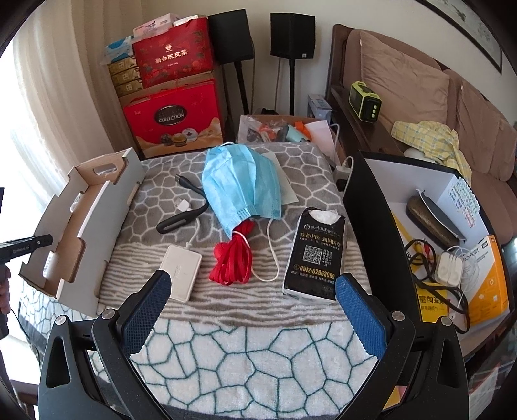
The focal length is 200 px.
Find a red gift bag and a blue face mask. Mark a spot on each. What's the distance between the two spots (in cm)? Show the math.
Red gift bag: at (178, 53), depth ≈ 46.2 cm
Blue face mask: at (239, 180), depth ≈ 22.1 cm
Difference in the image plane ≈ 55.0 cm
Depth difference = 46.2 − 22.1 = 24.1 cm
Total distance = √(difference in the image plane² + depth difference²) = √(55.0² + 24.1²) = 60.0 cm
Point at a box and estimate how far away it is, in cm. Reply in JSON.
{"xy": [178, 120], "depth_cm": 58.4}
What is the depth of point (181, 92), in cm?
50.4
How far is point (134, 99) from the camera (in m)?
0.533
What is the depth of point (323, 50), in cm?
69.6
